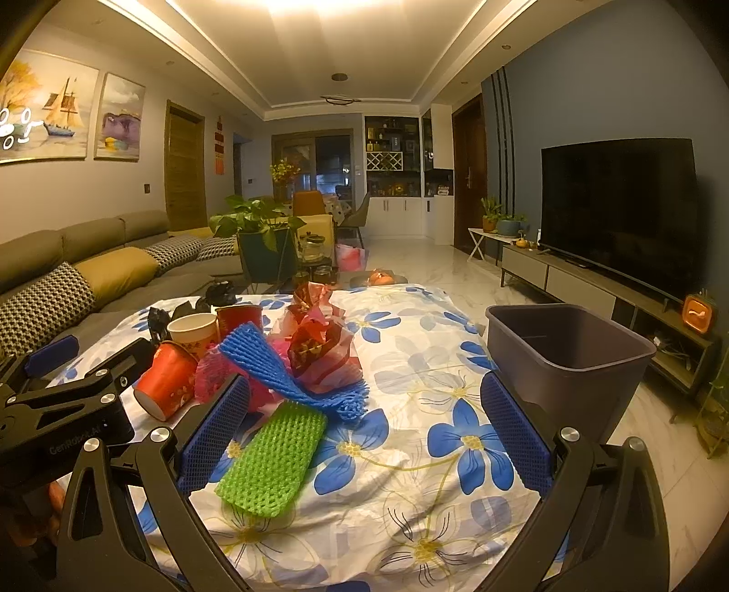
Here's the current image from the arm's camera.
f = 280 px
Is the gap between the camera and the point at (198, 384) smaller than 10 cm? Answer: No
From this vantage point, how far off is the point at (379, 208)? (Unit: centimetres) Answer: About 487.6 cm
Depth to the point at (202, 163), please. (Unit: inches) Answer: About 113.9 in
